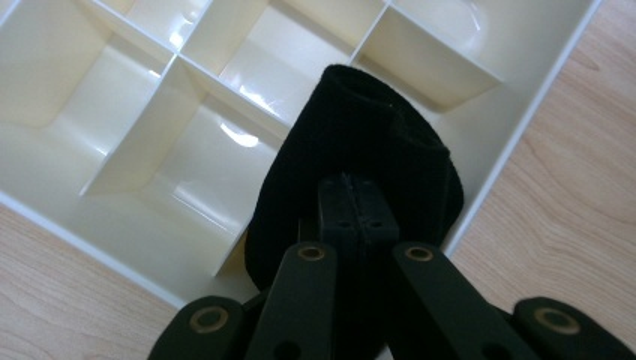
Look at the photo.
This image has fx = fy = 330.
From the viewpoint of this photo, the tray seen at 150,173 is 166 mm away.
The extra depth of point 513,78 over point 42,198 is 25 mm.
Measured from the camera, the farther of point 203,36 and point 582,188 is point 582,188.
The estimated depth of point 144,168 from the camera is 157 mm.
